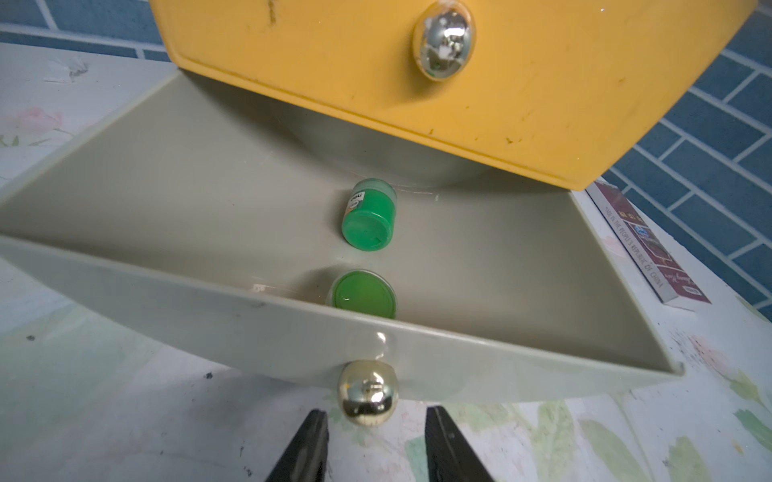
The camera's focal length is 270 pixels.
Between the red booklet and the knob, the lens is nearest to the knob.
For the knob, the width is 1.9 centimetres.
